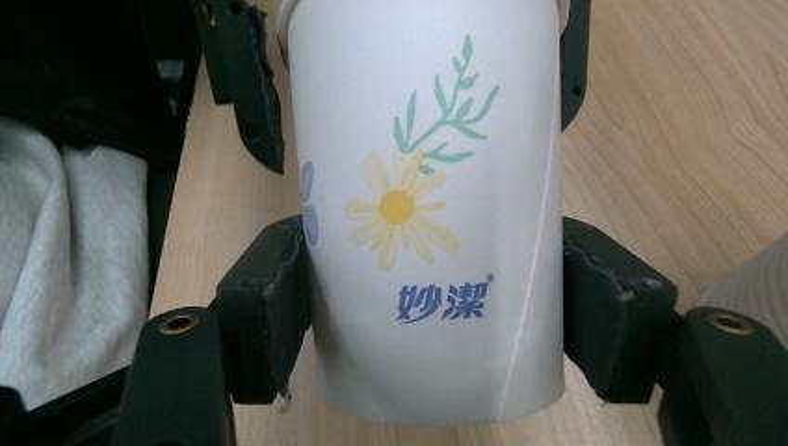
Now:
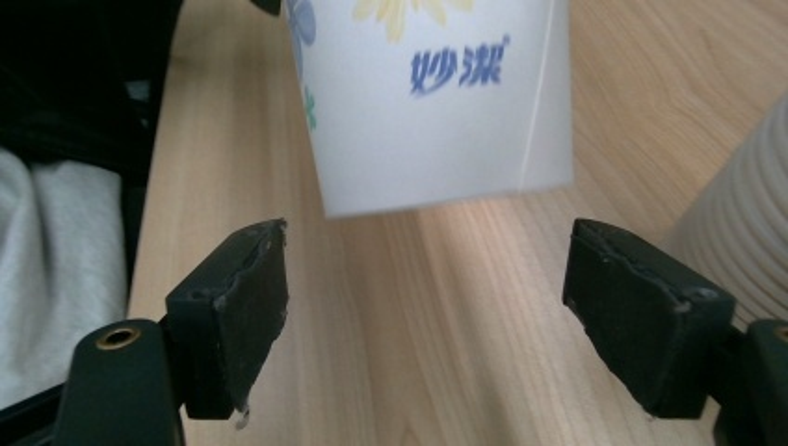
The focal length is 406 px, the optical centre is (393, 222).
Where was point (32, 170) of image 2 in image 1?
[63, 154]
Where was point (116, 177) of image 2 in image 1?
[143, 164]
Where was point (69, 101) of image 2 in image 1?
[103, 85]
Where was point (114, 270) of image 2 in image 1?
[138, 263]
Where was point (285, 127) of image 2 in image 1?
hidden
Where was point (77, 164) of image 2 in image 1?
[106, 149]
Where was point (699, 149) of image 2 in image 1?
[760, 186]
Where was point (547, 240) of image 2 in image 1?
hidden
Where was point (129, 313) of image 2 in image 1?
[151, 309]
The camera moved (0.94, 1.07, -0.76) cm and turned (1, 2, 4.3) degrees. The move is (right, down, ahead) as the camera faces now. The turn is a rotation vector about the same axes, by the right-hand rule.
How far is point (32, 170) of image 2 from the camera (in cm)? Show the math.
In image 1: (63, 154)
Lens distortion: small
Corrected for the turn = (63, 154) rotated by (-1, -2, -4.3) degrees = (35, 185)
Disparity in y = 185 − 170 = 15 px
Pixels from centre = 185 − 222 = -37 px
Depth = (focal length × move down − pixels from centre × move ahead) ÷ disparity = (406 × 1.07 − (-37) × (-0.76)) ÷ 15 = (434.42 − 28.12) ÷ 15 = 406.3 ÷ 15 = 27.1 cm
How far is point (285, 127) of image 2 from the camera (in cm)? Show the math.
In image 1: hidden, so can't triangulate
Estimated depth ≈ 25.5 cm
